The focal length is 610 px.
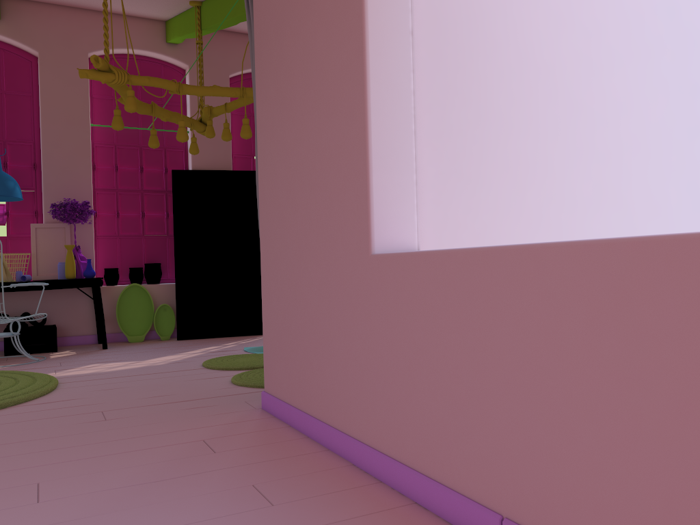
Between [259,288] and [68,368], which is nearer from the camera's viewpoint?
[68,368]

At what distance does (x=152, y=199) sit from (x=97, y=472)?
230 inches

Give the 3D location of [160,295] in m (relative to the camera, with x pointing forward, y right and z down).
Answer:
(7.85, -2.46, 0.34)

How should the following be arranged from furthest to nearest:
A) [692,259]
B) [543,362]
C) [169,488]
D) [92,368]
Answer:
[92,368], [169,488], [543,362], [692,259]

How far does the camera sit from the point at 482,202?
2885mm

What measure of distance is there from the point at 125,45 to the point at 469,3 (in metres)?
6.11

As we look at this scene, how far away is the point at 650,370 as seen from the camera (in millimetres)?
1375

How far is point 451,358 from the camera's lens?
2.04 metres

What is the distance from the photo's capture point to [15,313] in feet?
23.3

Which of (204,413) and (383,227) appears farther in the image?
(204,413)

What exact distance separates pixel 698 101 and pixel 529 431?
2885mm

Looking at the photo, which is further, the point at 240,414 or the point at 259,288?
the point at 259,288

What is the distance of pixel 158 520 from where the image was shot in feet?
7.03

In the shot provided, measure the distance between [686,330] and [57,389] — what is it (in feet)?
14.7

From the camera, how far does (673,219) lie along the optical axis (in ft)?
11.6

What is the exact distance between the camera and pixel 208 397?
416cm

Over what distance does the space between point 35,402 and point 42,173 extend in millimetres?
4005

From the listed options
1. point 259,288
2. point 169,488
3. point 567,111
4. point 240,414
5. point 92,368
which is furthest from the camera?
point 259,288

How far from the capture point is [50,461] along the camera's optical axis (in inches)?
112

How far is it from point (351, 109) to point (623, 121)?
166 cm

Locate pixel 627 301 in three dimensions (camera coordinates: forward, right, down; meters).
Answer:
(1.42, 0.65, 0.08)

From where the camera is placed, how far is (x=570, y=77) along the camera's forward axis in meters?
3.15

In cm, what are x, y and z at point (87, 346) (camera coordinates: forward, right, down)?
(725, -314, 92)
